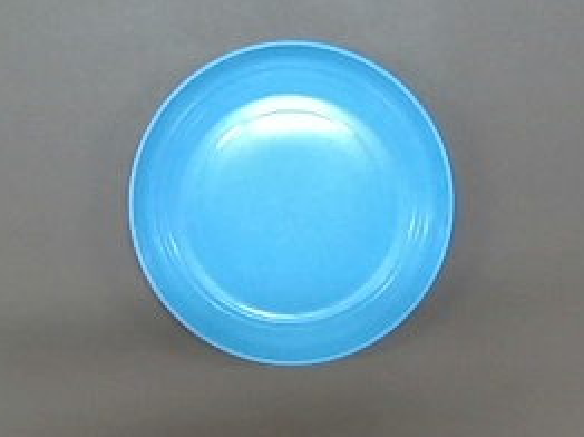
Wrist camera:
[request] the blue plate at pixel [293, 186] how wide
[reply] 19.5 centimeters
